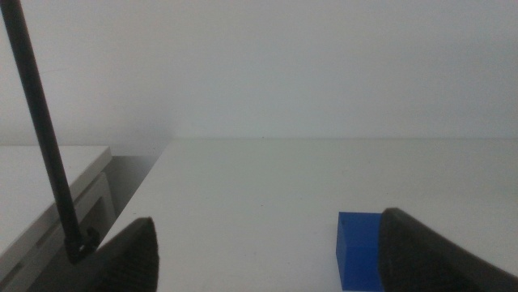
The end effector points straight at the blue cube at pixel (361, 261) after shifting 3.2in right and 5.3in down.
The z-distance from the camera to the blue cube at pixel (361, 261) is 12.3in.
